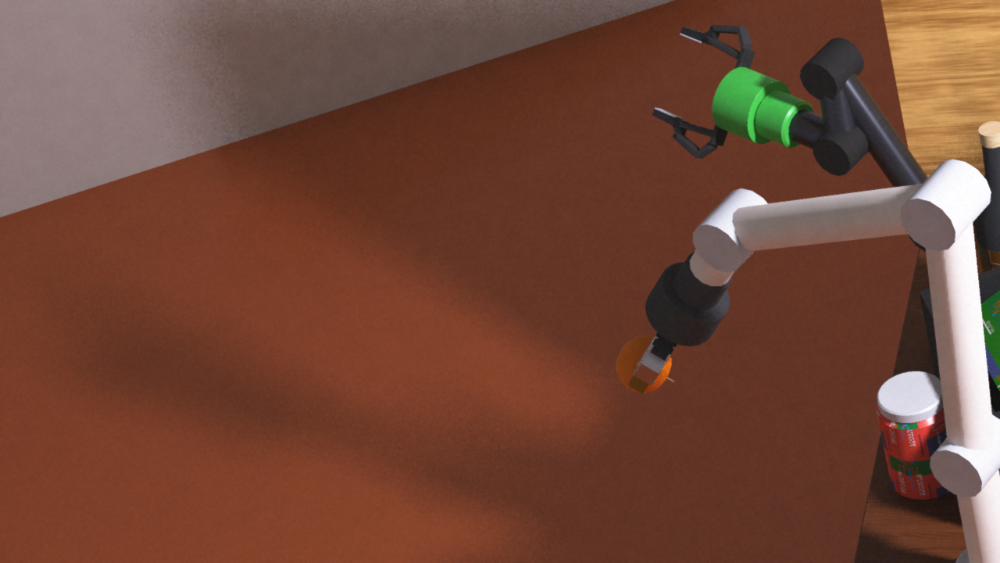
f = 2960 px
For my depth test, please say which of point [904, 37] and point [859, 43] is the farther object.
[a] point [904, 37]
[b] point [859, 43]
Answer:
[b]
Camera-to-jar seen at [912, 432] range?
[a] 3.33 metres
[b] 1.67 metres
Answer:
[a]
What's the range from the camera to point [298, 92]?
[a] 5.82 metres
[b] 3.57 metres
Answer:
[a]
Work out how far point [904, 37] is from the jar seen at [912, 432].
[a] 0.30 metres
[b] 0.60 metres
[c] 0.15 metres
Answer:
[b]
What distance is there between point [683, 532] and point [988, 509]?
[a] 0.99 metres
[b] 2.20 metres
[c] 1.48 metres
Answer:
[c]
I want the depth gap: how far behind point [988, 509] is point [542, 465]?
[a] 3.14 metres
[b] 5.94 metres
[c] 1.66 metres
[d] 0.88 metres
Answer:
[c]
